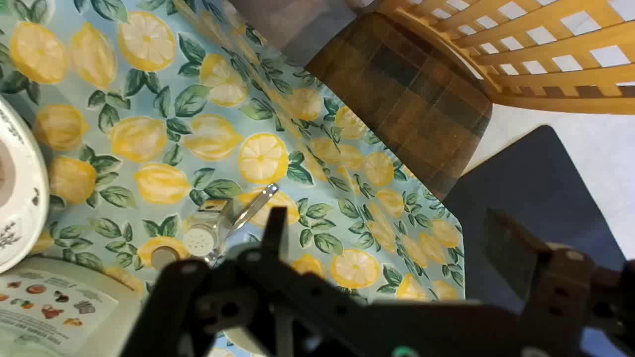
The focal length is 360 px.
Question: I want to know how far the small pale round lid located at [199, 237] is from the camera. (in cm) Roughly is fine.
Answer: About 46 cm.

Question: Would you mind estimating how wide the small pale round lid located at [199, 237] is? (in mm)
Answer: About 39 mm.

